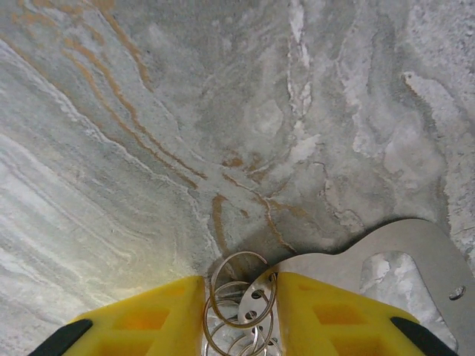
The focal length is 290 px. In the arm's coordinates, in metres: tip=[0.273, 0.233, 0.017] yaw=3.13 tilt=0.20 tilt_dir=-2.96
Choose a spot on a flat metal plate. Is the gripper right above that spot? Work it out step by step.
Flat metal plate: at (434, 248)
Where the gripper would land: (239, 280)
Error right in the image ≈ 0.074 m
Error up in the image ≈ 0.001 m
Image right, in the arm's axes = (cos(yaw), sin(yaw)) = (cos(3.13), sin(3.13)) = (-1.000, 0.012)
Image up, in the arm's axes = (-sin(yaw), cos(yaw)) = (-0.012, -1.000)
Move = error right × image right + error up × image up = 0.074 × (-1.000, 0.012) + 0.001 × (-0.012, -1.000) = (-0.074, 0.000) m
New position = tip + move = (0.273, 0.233) + (-0.074, 0.000) = (0.199, 0.233) m
Length of the move = √((-0.074)² + 0.000²) = 0.074 m
Lined up (within 0.02 m)? 0.074 ≥ 0.02, so no
